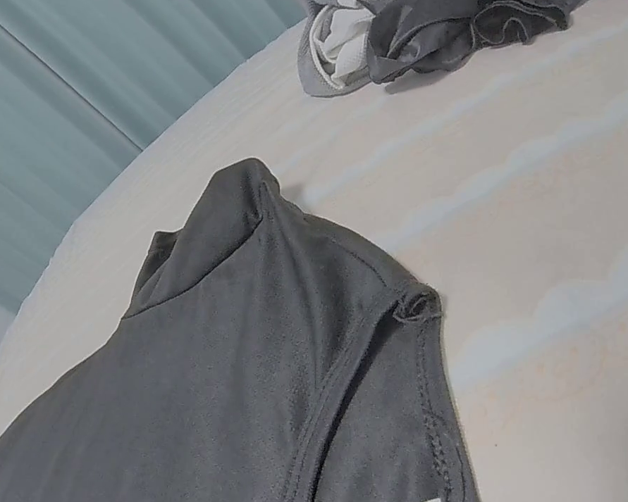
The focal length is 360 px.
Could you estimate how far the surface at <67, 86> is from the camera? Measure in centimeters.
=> The photo places the surface at <67, 86> at a depth of 134.2cm.
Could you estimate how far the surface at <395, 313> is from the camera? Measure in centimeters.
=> The photo places the surface at <395, 313> at a depth of 13.2cm.
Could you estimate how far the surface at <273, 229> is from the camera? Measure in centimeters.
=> The photo places the surface at <273, 229> at a depth of 21.6cm.
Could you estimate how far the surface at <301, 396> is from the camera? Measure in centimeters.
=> The photo places the surface at <301, 396> at a depth of 13.6cm.
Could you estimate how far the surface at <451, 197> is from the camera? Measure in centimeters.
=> The photo places the surface at <451, 197> at a depth of 17.1cm.
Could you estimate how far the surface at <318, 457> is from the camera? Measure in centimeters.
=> The photo places the surface at <318, 457> at a depth of 11.1cm.
